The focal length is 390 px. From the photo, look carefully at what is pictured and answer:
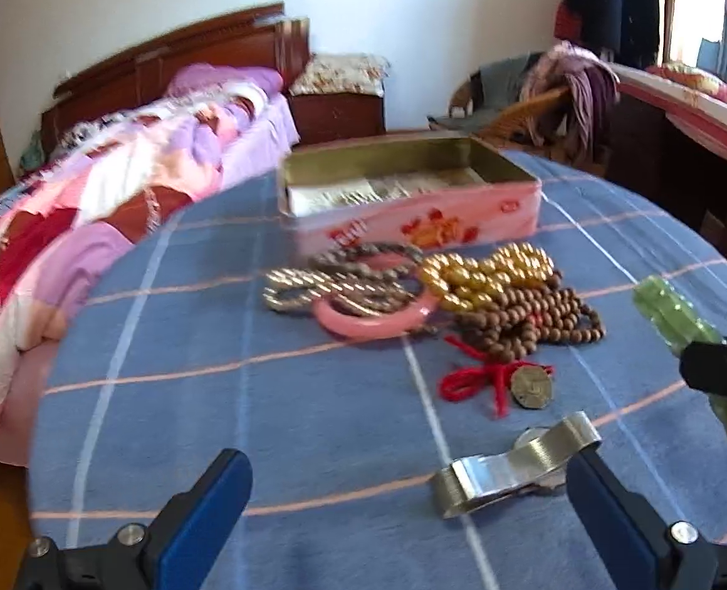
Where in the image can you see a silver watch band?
(512,471)

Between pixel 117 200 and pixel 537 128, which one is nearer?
pixel 117 200

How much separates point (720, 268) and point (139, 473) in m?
0.45

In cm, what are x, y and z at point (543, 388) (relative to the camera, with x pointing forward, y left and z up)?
(16.9, -8.8, -4.4)

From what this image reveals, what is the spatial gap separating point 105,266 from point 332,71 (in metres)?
1.84

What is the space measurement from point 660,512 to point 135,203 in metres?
0.77

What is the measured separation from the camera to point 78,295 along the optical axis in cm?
46.1

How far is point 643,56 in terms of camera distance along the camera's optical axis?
139.7 cm

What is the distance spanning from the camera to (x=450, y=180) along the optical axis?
14.82 inches

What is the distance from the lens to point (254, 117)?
1433mm

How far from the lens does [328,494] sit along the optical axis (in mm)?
141

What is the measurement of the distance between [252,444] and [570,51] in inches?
53.43

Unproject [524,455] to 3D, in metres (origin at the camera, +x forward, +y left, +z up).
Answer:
(0.131, -0.062, -0.062)

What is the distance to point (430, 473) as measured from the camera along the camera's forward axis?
14.6 centimetres

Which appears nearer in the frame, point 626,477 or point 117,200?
point 626,477

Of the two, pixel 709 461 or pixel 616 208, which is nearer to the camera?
pixel 709 461

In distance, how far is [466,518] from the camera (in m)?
0.13

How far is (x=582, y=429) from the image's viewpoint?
12.9cm
